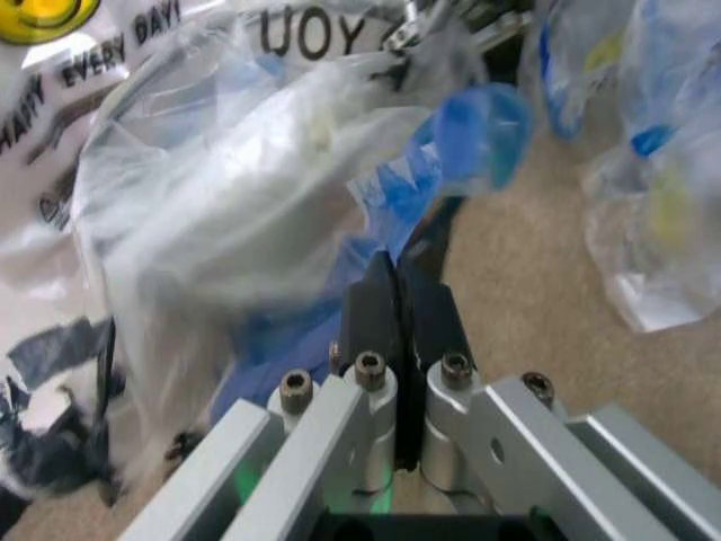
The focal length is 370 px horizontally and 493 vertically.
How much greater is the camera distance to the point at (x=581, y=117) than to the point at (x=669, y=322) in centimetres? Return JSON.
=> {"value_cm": 12.0}
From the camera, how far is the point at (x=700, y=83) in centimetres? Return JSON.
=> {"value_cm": 46.9}
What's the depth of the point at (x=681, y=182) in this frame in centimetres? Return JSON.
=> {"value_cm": 50.4}
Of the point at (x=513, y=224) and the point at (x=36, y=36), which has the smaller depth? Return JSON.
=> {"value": "point at (x=36, y=36)"}
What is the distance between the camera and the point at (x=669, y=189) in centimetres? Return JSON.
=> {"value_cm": 50.9}
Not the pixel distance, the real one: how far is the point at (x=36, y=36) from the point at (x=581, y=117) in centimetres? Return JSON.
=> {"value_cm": 71.4}
